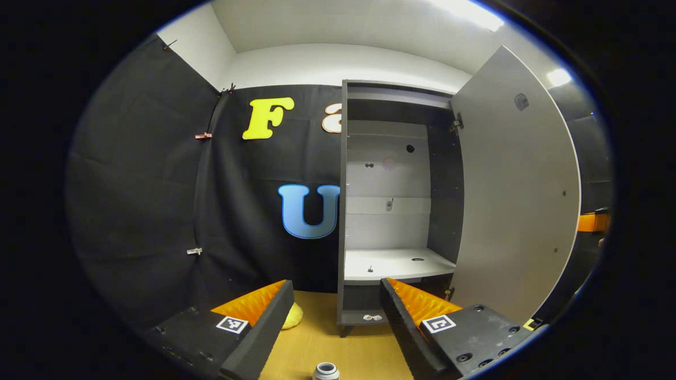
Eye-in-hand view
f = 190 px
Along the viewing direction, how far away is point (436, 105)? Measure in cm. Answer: Close to 45.1 centimetres.
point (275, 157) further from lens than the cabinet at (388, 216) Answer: Yes.
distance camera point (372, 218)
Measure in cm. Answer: It's roughly 70.2 centimetres from the lens.
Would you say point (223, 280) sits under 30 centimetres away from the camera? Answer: No.
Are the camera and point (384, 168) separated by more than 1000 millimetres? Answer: No.
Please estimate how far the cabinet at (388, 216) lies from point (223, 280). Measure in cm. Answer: roughly 97.2 centimetres
